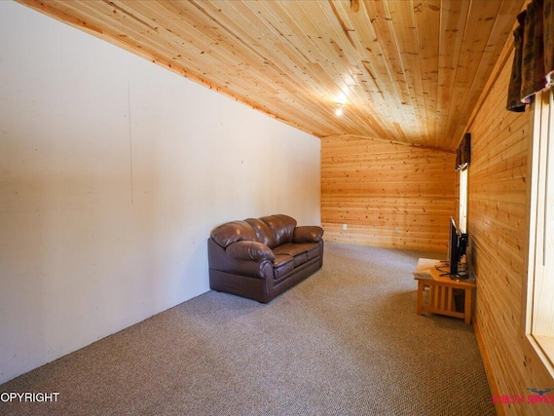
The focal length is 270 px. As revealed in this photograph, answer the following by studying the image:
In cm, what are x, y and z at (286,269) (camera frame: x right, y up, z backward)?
(11, -77, -338)

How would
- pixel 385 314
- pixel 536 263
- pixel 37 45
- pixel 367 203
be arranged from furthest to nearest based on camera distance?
pixel 367 203 > pixel 385 314 > pixel 37 45 > pixel 536 263

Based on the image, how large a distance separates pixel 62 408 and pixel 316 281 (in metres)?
3.03

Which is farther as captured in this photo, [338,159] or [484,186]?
[338,159]

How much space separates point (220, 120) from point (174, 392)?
10.4 feet

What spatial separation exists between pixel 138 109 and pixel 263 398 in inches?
107

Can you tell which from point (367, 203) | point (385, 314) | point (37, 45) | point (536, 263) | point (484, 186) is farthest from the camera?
point (367, 203)

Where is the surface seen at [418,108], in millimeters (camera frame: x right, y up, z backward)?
(1722, 1217, -3408)

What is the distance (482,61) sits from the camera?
1964 mm

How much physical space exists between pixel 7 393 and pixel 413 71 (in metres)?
3.82

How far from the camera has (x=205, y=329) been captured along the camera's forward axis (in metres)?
2.53

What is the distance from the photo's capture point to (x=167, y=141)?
9.73 feet

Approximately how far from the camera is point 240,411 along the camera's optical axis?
1588 mm

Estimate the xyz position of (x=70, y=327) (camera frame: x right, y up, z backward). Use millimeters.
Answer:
(-1690, -979, -2128)

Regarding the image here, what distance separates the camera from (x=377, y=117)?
4271mm

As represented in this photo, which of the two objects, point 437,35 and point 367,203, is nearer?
point 437,35

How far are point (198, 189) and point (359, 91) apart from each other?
2.24 m

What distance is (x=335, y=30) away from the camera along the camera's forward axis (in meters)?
1.92

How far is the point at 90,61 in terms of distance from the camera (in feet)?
7.39

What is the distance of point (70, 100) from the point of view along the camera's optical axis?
2.12 meters

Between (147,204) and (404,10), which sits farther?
(147,204)

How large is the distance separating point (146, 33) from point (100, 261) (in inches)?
81.2

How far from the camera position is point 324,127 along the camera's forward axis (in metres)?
5.98
